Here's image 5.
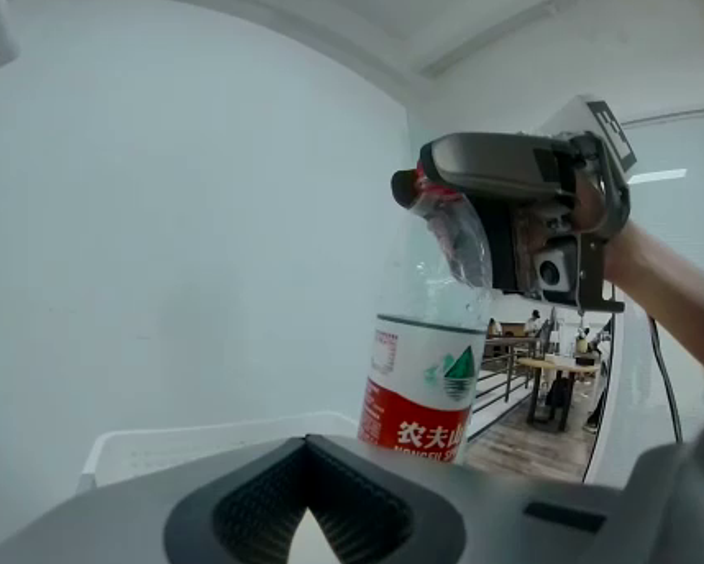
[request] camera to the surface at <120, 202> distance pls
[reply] I'd estimate 21.6 in.
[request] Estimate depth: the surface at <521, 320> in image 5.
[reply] The camera is 213.5 in from the surface at <521, 320> in image 5.
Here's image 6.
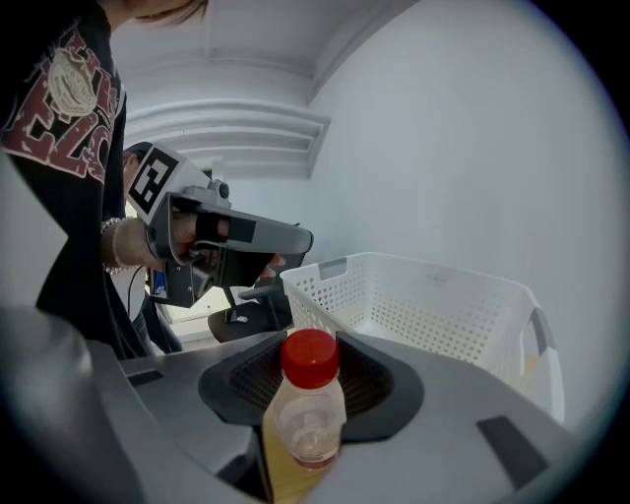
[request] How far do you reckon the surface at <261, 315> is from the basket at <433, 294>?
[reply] Roughly 41.7 in in a straight line.
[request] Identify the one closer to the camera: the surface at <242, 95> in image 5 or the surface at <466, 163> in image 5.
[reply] Looks like the surface at <466, 163> in image 5.
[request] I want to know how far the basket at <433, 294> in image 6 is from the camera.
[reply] That's 9.8 in.
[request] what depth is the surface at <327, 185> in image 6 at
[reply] Its depth is about 53.0 in.
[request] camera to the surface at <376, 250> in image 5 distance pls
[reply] Estimated at 48.3 in.
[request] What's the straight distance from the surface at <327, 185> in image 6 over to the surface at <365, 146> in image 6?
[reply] approx 21.3 in
